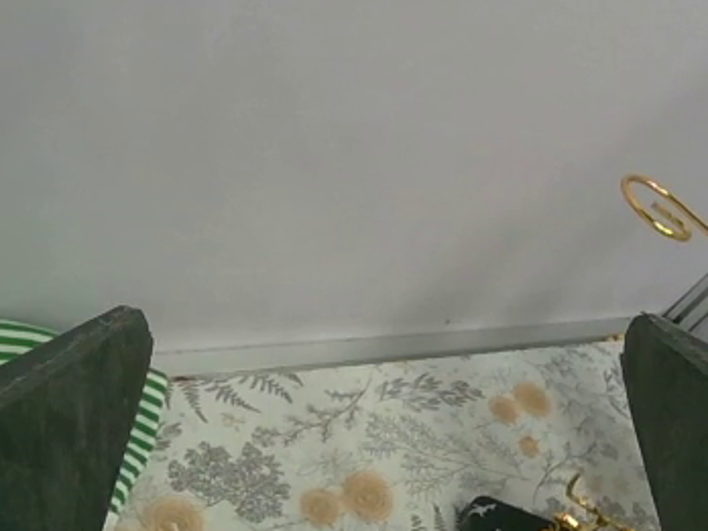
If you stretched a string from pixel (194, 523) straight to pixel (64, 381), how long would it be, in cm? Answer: 44 centimetres.
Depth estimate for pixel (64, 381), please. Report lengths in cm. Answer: 12 centimetres.
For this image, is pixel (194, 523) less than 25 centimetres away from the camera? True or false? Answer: False.
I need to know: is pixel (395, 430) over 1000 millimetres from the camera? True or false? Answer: False.
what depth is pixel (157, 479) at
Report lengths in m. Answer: 0.53 metres.
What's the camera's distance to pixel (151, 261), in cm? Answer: 53 centimetres.
